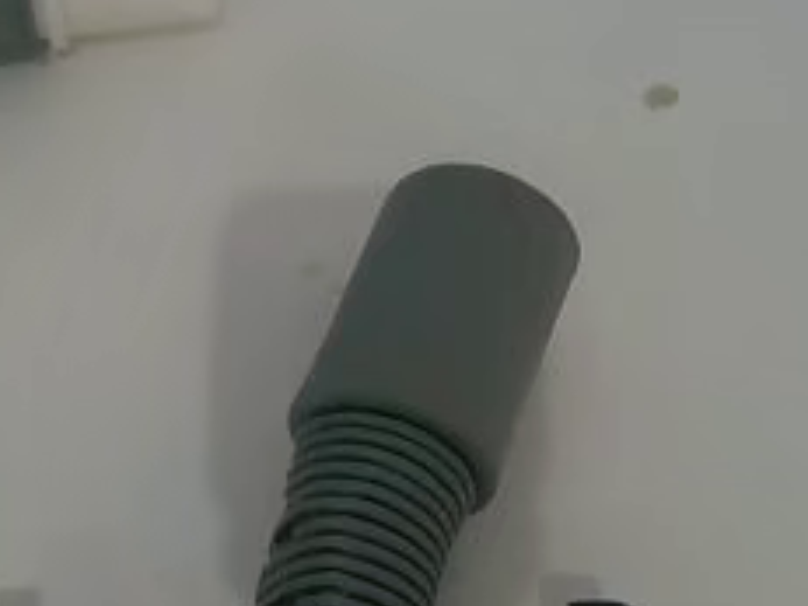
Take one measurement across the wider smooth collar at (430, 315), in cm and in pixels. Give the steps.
Physical size ≈ 2.4 cm
Edge pixels: (346, 284), (540, 357)
Size in the image = √((540 − 346)² + (357 − 284)²) = 207 px
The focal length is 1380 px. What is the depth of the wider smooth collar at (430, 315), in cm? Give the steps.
Distance from the camera = focal length × physical size ÷ size in the image = 1380 × 2.4 ÷ 207 = 16.0 cm
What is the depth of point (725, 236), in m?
0.177
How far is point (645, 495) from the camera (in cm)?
16.6
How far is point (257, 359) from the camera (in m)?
0.177
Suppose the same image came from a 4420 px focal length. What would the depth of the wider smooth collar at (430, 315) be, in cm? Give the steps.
Distance from the camera = focal length × physical size ÷ size in the image = 4420 × 2.4 ÷ 207 = 51.2 cm
